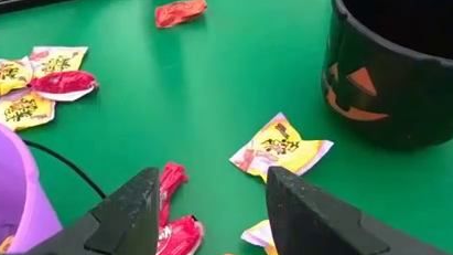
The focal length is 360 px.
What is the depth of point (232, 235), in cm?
32.8
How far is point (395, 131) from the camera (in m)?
0.339
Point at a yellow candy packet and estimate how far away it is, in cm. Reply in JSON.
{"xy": [277, 148], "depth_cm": 36.2}
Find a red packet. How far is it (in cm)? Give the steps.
Location: (176, 12)
Edges: (155, 19), (205, 4)
Apparent size = √((205 − 155)² + (19 − 4)²) = 52 px
Physical size ≈ 7.8 cm
Depth = focal length × physical size ÷ apparent size = 360 × 7.8 ÷ 52 = 54.0 cm
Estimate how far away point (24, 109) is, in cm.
43.9
